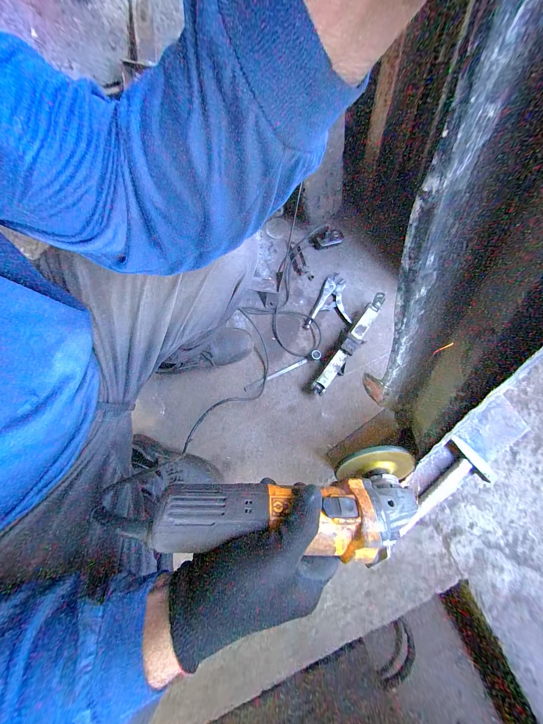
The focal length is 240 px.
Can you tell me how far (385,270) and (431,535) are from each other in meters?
0.789

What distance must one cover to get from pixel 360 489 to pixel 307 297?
63.5 centimetres

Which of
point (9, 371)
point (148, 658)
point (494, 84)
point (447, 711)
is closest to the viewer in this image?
point (494, 84)

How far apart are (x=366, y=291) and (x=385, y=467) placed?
2.145ft

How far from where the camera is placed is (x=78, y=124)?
0.537 ft

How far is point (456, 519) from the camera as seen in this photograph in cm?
66.9

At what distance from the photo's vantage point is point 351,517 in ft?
0.734

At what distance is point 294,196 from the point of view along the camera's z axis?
73.1 centimetres

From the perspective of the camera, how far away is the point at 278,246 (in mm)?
803

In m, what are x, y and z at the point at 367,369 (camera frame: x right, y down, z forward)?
(0.300, 0.023, 0.757)

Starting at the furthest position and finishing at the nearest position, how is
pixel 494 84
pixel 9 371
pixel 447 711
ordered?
pixel 447 711 > pixel 9 371 > pixel 494 84

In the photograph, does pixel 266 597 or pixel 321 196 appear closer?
pixel 266 597

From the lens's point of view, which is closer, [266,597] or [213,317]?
[266,597]

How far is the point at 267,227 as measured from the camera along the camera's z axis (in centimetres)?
80.6

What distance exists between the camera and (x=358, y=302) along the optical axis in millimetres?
800

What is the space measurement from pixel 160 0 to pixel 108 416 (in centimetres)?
69.3

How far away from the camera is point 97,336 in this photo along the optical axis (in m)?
0.330

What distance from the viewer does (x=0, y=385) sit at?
21.9 centimetres

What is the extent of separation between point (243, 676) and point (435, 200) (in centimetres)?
99.7

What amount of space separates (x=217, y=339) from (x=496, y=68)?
65.1 centimetres

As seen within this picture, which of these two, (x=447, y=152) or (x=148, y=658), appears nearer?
(x=447, y=152)

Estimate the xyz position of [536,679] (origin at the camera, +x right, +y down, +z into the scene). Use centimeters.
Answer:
(65.5, 78.6, 59.8)

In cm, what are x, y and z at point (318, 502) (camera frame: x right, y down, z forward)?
(4.4, 13.3, 22.8)
